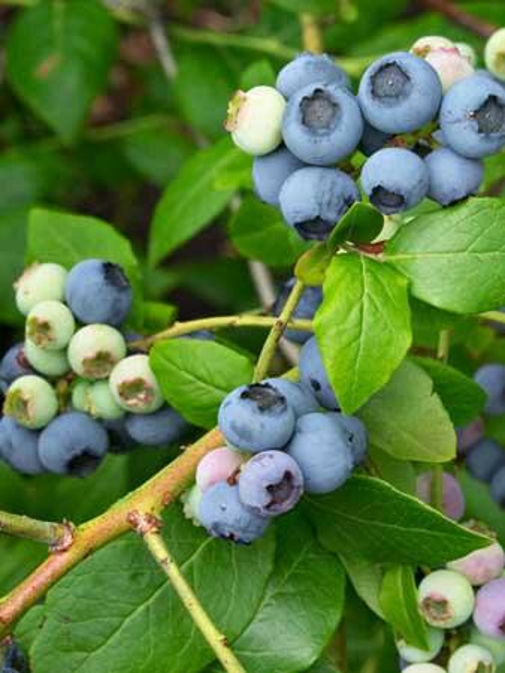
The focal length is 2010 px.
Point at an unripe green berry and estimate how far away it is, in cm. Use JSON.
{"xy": [96, 350], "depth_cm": 40.1}
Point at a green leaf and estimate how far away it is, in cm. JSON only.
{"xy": [387, 525], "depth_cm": 38.2}
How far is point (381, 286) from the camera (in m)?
0.366
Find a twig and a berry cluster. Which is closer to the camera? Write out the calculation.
Twig: at (215, 325), depth ≈ 40.3 cm
Berry cluster: at (275, 452), depth ≈ 35.1 cm
Compare the depths: 35.1 < 40.3
Answer: berry cluster
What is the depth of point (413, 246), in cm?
37.4
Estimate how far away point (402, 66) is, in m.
0.361
